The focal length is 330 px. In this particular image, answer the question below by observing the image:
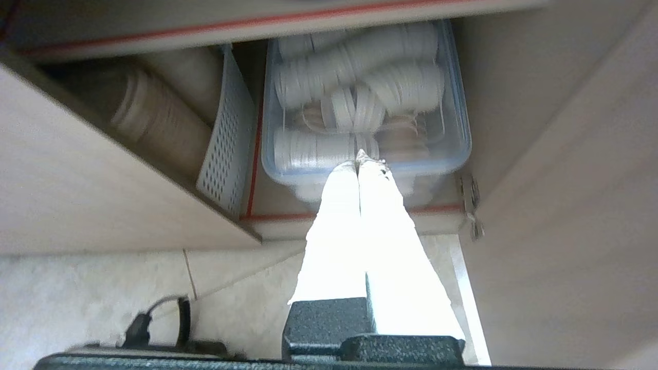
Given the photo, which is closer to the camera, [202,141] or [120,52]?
[120,52]

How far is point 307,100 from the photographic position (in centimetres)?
58.1

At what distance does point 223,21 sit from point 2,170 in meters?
0.28

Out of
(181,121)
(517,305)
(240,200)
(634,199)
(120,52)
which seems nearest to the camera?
(634,199)

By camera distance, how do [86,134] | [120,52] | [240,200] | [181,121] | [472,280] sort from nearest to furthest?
[86,134] < [120,52] < [181,121] < [472,280] < [240,200]

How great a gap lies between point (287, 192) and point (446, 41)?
410mm

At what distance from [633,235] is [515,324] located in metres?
0.28

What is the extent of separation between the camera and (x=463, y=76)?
21.12 inches

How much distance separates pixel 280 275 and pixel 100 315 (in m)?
0.43

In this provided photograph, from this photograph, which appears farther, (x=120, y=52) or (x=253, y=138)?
(x=253, y=138)

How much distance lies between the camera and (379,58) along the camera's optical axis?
545 millimetres

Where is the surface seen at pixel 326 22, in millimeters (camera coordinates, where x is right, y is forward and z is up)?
(-4, 320, 158)

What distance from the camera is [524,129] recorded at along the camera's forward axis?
0.36 meters

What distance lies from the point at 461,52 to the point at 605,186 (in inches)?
14.13

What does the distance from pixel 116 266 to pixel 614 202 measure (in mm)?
921

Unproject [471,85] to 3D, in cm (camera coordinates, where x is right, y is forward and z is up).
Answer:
(21.6, 50.5, 15.5)

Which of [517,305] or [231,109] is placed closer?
[517,305]

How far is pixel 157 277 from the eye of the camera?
2.495ft

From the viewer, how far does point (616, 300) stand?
251 millimetres

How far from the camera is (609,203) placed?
0.24 metres

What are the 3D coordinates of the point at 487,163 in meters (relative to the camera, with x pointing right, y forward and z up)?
(0.225, 0.472, 0.032)

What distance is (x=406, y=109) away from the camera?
536 millimetres

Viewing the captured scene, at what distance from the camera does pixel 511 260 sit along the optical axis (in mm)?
425
